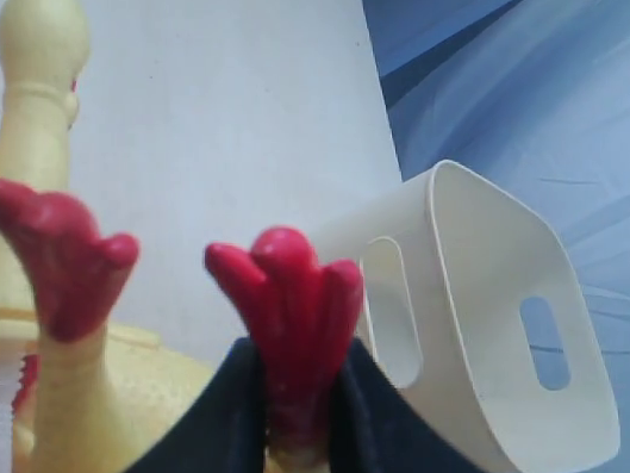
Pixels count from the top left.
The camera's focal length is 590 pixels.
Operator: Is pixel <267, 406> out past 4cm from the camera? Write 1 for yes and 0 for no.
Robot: 1
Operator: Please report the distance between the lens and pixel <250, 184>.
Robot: About 43.7cm.
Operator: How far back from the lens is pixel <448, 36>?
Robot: About 104.7cm.
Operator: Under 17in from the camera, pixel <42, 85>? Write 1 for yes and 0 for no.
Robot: 1
